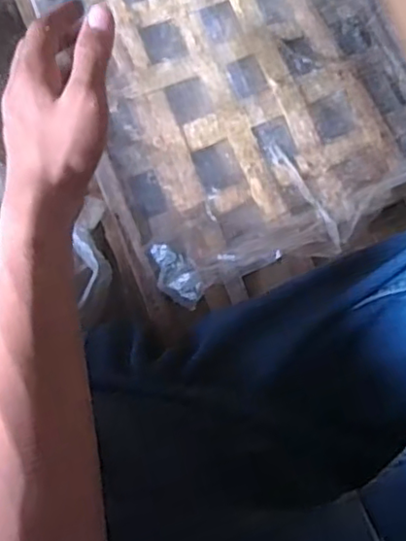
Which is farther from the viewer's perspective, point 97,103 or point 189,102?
point 189,102

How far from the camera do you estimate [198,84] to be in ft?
1.91

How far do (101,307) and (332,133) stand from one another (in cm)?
26.6

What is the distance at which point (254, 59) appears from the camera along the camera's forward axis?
582mm

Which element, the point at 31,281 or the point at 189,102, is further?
the point at 189,102

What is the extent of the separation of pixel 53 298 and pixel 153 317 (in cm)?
18.9

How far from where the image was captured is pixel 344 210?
556mm

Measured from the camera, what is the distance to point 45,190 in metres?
0.36

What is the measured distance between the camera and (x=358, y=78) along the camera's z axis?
0.58 metres

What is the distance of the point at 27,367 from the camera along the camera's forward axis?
330 millimetres

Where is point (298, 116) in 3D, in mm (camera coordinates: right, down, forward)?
(92, -149, 578)

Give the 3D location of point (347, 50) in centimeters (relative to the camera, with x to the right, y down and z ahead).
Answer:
(14.2, -21.7, 58.4)

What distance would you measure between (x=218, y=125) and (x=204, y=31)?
3.87 inches

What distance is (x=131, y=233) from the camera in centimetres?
54.6

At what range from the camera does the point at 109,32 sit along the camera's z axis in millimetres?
366

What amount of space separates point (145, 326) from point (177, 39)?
27.8cm

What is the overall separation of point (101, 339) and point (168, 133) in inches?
7.86

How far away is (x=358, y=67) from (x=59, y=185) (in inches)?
13.94

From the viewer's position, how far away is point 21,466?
0.31 m

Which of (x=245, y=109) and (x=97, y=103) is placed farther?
(x=245, y=109)

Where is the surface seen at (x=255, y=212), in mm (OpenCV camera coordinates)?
(49, -55, 566)
